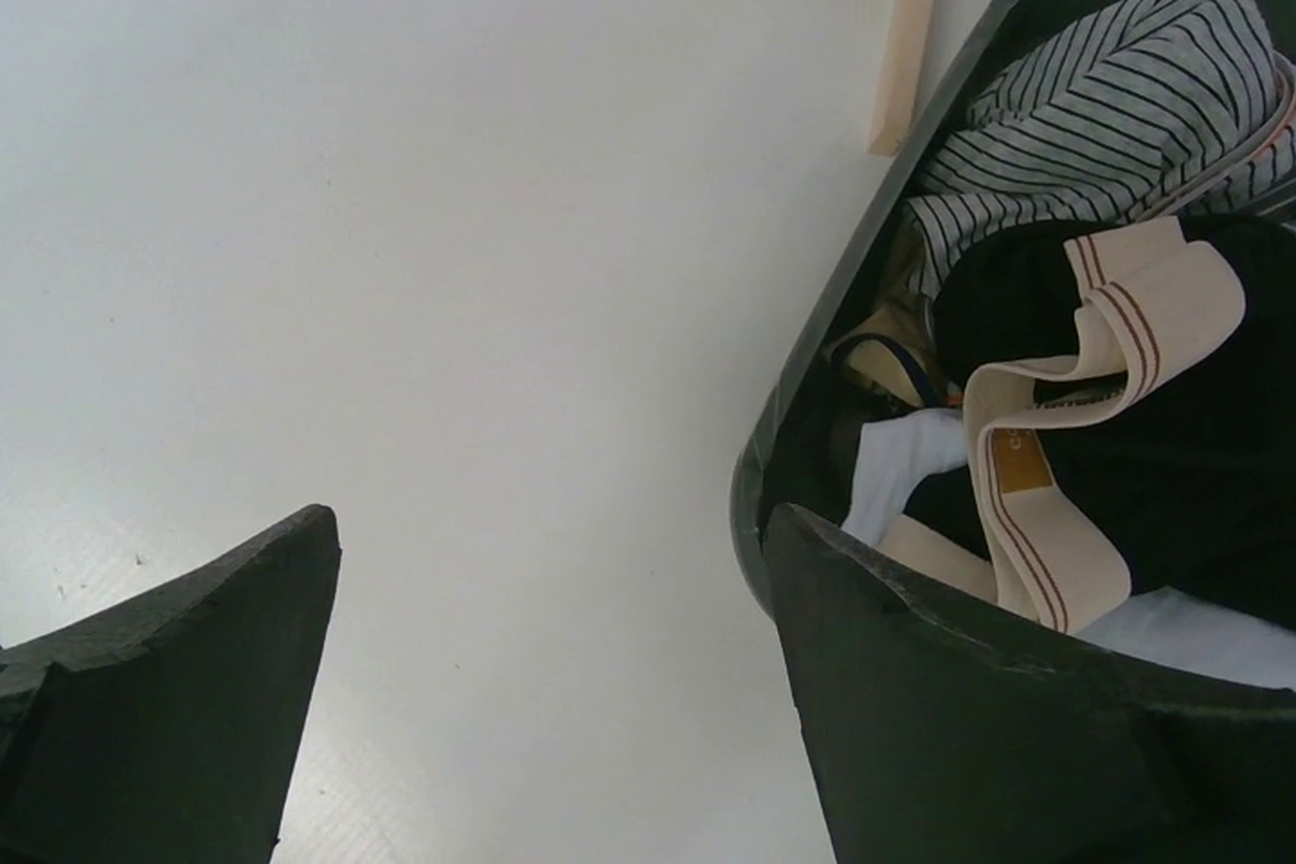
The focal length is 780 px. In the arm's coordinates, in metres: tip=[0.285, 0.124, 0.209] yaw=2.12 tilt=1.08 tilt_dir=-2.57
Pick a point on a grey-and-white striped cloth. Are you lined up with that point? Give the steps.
Grey-and-white striped cloth: pixel (1140, 125)
Going straight down, the gripper lands at: (580, 553)
Gap right in the image ≈ 0.207 m
Gap up in the image ≈ 0.148 m
Image right, in the arm's axes = (cos(yaw), sin(yaw)) = (cos(2.12), sin(2.12)) = (-0.522, 0.853)
Image up, in the arm's axes = (-sin(yaw), cos(yaw)) = (-0.853, -0.522)
Move = gap right × image right + gap up × image up = 0.207 × (-0.522, 0.853) + 0.148 × (-0.853, -0.522) = (-0.234, 0.099) m
Target = tip + move = (0.285, 0.124) + (-0.234, 0.099) = (0.051, 0.223) m
Distance to move = √((-0.234)² + 0.099²) = 0.254 m
Lined up (within 0.02 m)? 0.254 ≥ 0.02, so no
